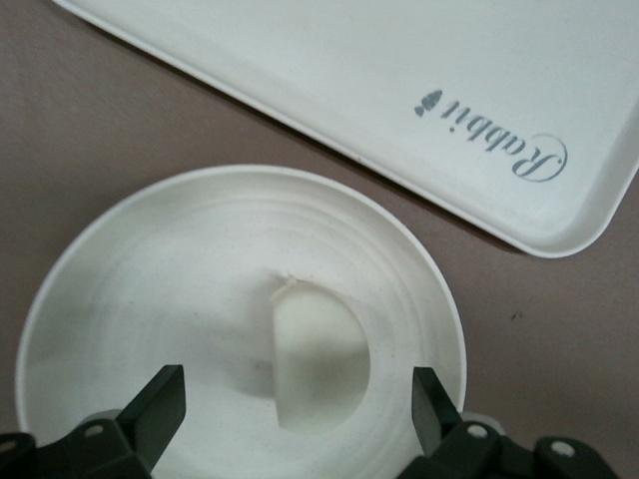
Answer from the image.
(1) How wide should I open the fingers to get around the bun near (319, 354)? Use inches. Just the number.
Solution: 1.8
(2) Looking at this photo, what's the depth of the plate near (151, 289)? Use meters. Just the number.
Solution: 0.177
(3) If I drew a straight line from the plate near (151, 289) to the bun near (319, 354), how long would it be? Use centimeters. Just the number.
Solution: 8.3
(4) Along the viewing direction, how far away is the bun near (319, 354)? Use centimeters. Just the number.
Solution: 17.1
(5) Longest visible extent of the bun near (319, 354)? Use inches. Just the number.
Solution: 2.6
